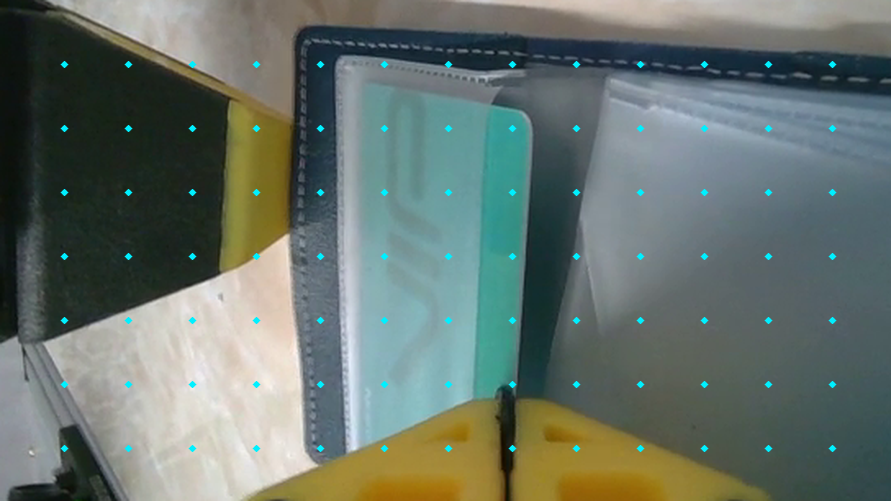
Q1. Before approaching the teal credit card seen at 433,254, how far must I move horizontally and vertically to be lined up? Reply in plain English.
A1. Approximately 0.013 meters left and 0.012 meters up.

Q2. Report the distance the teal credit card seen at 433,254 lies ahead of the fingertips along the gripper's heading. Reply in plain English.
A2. Looks like 0.029 meters.

